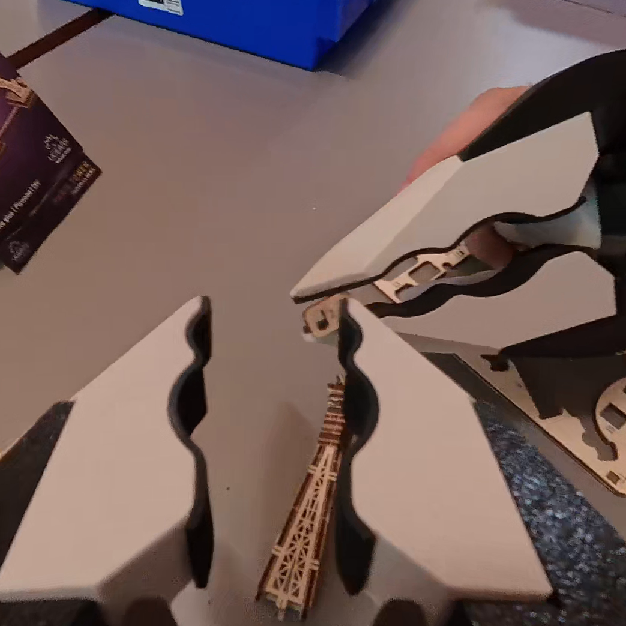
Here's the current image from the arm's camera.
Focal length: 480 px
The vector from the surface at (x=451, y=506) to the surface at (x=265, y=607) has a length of 127 millimetres.
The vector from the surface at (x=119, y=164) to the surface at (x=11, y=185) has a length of 69 millimetres.
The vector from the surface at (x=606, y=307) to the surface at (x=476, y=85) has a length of 266 millimetres.
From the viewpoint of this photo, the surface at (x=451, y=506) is 74 millimetres away.
